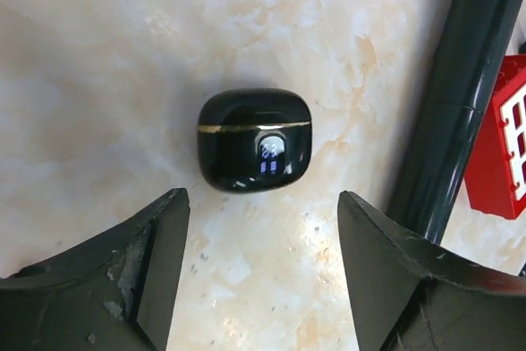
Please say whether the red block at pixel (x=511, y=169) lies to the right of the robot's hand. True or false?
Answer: true
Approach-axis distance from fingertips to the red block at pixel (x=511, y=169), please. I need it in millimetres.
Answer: 74
